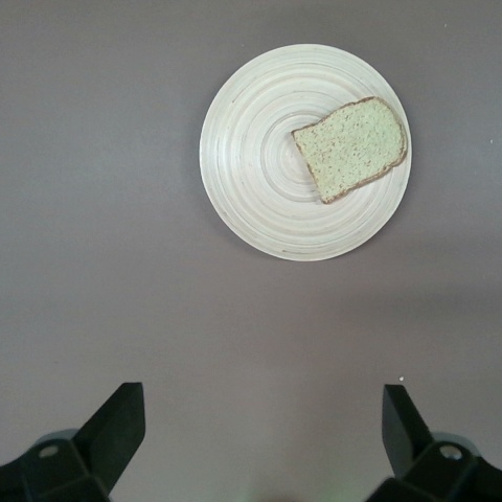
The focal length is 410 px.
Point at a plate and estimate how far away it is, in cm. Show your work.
Position in the image: (258, 182)
Edge pixels: (230, 228), (381, 76)
Apparent span = √((381 − 230)² + (228 − 76)²) = 214 px
Physical span ≈ 30.2 cm
Distance = focal length × physical span / apparent span = 410 × 30.2 / 214 = 57.9 cm
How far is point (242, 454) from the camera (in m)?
0.692
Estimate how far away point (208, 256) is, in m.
0.645
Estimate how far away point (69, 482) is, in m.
0.088
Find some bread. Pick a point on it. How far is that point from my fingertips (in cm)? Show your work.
Where the fingertips would meet: pixel (263, 408), depth ≈ 16.4 cm
Bread: pixel (354, 145), depth ≈ 57.3 cm
Forward = object depth − fingertip depth = 57.3 − 16.4 = 40.9 cm
Right of the fingertips ≈ 10.2 cm
Down from the fingertips ≈ -21.7 cm
Total distance = √(forward² + right² + down²) = √(40.9² + 10.2² + (-21.7)²) = 47.4 cm
